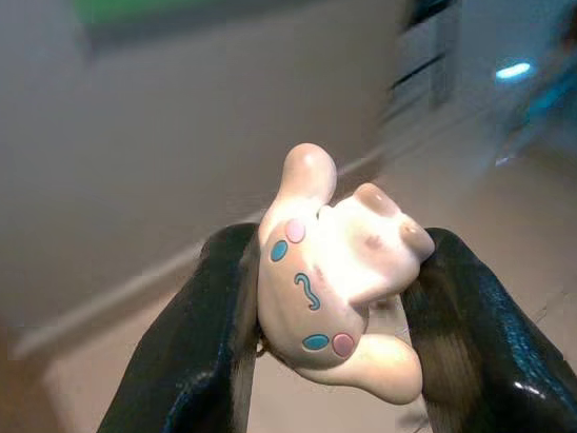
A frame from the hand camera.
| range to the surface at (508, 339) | 2.4 inches. |
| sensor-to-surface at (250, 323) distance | 2.9 inches. |
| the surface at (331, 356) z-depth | 3.1 inches. |
